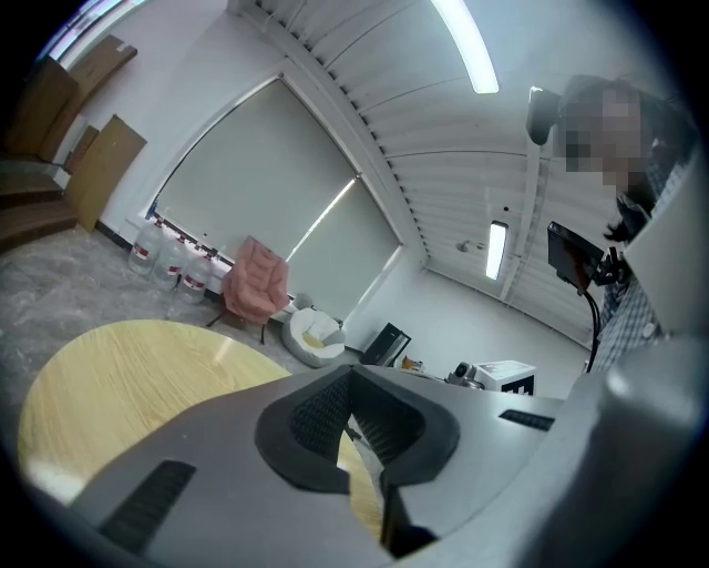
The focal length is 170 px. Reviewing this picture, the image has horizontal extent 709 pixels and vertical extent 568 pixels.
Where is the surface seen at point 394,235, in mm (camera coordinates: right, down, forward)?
(865, -985, 3166)

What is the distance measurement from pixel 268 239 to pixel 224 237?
1.709ft

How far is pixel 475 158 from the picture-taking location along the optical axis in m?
1.22

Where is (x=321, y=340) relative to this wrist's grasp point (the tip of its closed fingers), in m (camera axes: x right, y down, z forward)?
(-0.421, 0.716, 2.153)

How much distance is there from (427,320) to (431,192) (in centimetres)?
238.3

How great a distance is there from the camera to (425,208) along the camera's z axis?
246.5 cm

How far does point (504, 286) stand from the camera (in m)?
2.31

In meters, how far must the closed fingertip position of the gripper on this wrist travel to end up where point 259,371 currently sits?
0.39

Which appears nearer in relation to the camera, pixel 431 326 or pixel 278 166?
pixel 278 166

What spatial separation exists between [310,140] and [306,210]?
3.013 ft

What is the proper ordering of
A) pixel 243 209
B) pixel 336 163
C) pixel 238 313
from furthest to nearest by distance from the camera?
pixel 336 163 → pixel 243 209 → pixel 238 313

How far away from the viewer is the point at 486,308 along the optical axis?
2.65 meters

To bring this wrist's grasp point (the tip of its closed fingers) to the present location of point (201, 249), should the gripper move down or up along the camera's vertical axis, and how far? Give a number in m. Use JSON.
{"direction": "up", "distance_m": 0.437}

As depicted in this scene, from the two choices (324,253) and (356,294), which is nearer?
(324,253)

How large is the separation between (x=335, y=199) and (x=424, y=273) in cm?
266.4

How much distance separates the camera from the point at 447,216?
7.517 feet

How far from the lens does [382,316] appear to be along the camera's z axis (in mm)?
3561

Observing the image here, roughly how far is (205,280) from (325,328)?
161.0 centimetres

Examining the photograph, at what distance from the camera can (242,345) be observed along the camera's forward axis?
0.41m

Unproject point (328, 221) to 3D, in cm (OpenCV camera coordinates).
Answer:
(-32.5, -91.6, 227.9)

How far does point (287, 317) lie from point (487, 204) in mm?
2987

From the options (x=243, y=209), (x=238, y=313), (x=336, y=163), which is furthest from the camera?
(x=336, y=163)

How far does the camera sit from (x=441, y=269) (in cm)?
347.9

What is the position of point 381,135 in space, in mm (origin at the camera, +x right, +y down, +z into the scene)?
(399, -1962, 1734)

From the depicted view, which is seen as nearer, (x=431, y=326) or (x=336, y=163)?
(x=336, y=163)

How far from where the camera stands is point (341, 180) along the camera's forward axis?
214.8cm

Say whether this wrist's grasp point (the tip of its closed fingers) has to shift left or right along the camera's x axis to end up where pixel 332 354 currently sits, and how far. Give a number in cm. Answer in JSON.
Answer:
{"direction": "left", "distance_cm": 23.6}
